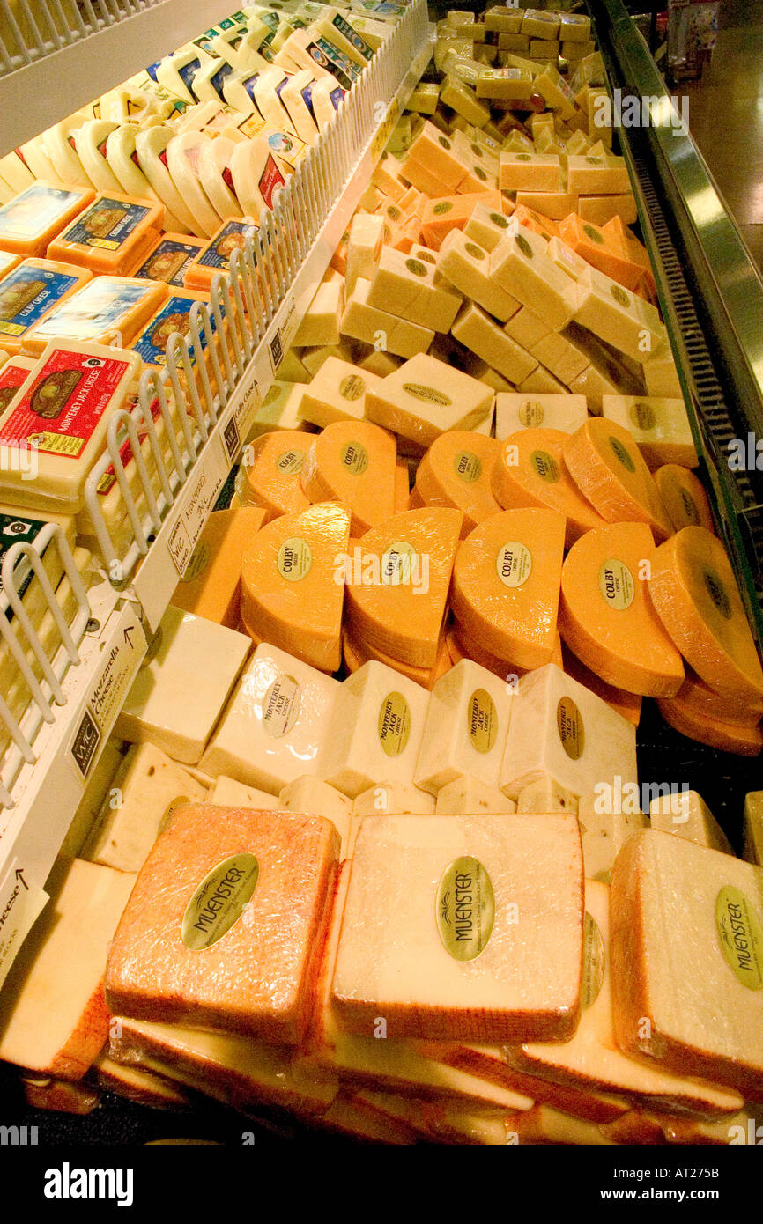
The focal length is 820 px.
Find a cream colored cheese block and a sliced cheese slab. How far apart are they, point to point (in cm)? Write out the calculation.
Cream colored cheese block: at (433, 947), depth ≈ 34.3 cm
Sliced cheese slab: at (228, 941), depth ≈ 34.4 cm
Offset in the image plane ≈ 8.5 cm
Depth offset = 34.4 − 34.3 = 0.1 cm
Distance = √(offset in the image plane² + depth offset²) = √(8.5² + 0.1²) = 8.5 cm
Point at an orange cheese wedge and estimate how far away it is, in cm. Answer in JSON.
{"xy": [618, 612], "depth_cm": 52.7}
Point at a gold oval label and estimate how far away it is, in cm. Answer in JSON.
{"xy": [464, 909], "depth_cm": 35.1}
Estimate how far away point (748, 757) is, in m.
0.54
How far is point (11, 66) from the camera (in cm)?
42.1
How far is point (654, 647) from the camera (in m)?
0.51
